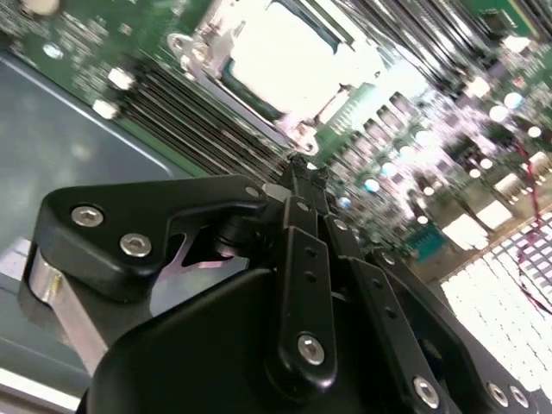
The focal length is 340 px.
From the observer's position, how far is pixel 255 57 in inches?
6.96

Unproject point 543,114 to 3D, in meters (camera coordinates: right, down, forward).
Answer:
(0.155, -0.053, 0.195)

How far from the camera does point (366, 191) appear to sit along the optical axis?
22.5 cm

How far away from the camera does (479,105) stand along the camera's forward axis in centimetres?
19.3

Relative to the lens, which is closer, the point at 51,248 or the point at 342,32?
the point at 51,248

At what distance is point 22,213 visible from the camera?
262 millimetres

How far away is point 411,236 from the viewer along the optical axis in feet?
0.797

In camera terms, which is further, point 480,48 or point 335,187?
point 335,187

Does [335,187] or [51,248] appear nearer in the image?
[51,248]

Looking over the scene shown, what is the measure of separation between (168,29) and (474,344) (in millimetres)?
191

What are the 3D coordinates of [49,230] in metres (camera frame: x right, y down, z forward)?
(-0.045, 0.005, 0.068)

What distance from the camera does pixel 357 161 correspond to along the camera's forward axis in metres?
0.212

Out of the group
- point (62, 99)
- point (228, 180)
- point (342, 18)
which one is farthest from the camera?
point (62, 99)

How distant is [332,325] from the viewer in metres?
0.070

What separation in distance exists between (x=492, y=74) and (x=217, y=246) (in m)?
0.161

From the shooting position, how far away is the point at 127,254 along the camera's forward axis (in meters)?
0.069

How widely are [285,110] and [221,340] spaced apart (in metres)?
0.151

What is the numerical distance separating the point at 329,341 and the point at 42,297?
0.064 m

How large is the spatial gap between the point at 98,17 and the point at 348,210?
0.183 m

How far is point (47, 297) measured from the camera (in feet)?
0.250

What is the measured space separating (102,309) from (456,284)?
0.674ft

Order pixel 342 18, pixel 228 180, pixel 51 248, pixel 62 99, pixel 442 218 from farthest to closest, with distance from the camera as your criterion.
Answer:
pixel 442 218, pixel 62 99, pixel 342 18, pixel 228 180, pixel 51 248

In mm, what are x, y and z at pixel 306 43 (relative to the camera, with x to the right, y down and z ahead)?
(16, -82, 173)
